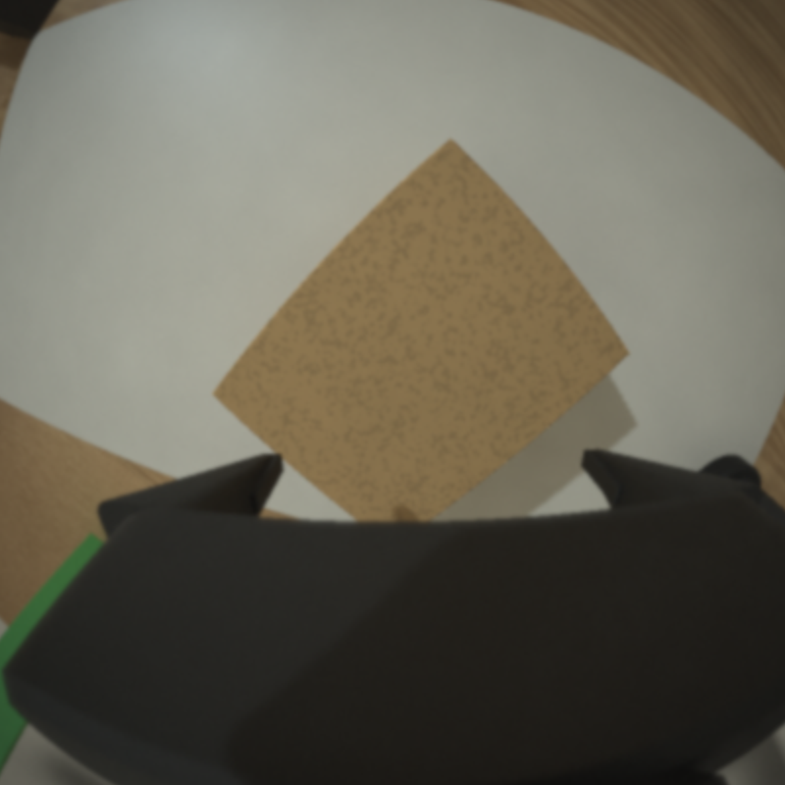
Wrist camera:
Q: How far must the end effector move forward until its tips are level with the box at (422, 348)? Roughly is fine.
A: 4 cm
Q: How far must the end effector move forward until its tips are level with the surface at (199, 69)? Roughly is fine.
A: 9 cm
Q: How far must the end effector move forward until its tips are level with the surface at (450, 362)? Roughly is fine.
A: 4 cm
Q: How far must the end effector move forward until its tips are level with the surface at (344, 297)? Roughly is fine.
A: 4 cm
